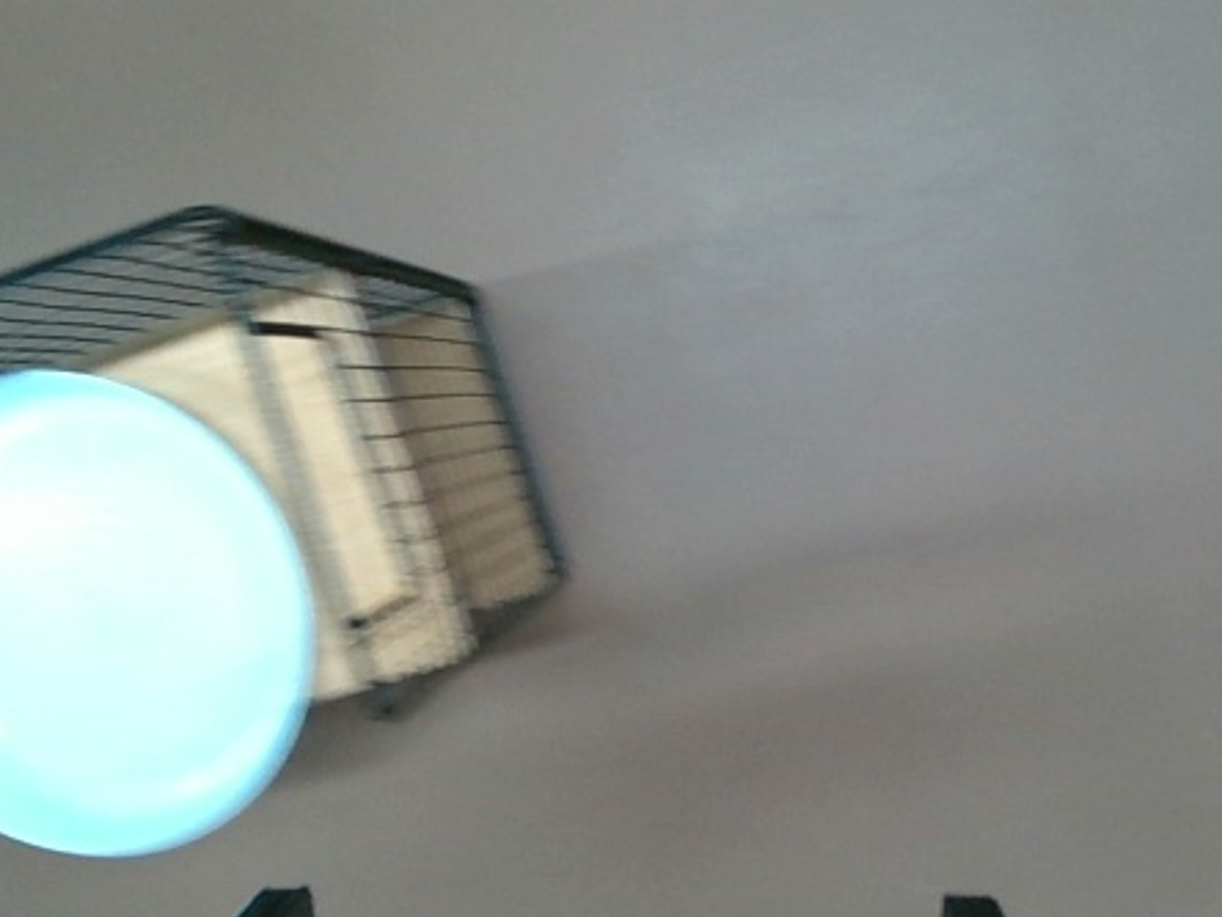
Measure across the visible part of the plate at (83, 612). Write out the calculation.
Physical span ≈ 17.8 cm
Edge pixels: (70, 373), (70, 852)
Span in pixels = 852 - 373 = 479 px
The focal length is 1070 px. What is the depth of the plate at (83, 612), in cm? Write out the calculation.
Distance = focal length · physical span / span in pixels = 1070 · 17.8 / 479 = 39.8 cm
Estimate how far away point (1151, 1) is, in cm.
49.1
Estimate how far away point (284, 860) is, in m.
0.601
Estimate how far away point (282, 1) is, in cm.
52.8
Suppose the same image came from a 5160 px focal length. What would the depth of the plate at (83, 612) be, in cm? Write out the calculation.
Distance = focal length · physical span / span in pixels = 5160 · 17.8 / 479 = 191.7 cm
